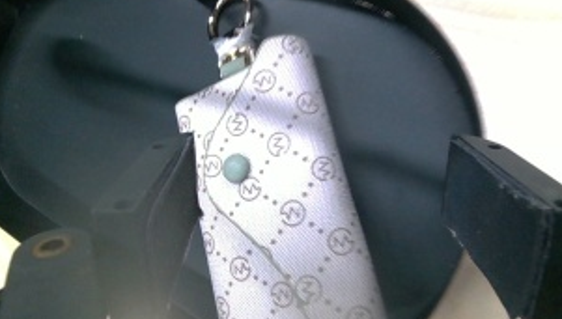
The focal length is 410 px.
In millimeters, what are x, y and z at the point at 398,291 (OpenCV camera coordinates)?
(42, 47, 147)

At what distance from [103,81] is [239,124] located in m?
0.11

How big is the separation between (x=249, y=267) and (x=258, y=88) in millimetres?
66

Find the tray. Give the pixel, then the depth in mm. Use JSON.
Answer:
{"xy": [28, 99], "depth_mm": 247}

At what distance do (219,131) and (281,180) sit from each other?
0.106ft

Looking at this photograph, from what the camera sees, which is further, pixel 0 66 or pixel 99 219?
pixel 0 66

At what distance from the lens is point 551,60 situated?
0.14 m

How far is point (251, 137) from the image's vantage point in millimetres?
152

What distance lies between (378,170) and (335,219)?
0.087ft

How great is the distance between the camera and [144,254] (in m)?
0.07

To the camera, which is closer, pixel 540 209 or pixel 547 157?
pixel 540 209

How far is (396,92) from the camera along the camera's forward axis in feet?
0.50

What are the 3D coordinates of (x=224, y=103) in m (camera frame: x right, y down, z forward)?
(-0.022, -0.022, 0.160)

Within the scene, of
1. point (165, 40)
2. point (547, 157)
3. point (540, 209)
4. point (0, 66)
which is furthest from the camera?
point (0, 66)

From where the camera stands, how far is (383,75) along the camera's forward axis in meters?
0.15

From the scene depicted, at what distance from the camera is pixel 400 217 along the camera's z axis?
0.15 meters

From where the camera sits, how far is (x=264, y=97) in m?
0.15

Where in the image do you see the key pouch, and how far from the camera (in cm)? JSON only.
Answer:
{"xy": [277, 191], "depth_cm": 14.7}

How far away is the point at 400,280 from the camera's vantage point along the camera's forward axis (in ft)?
0.48
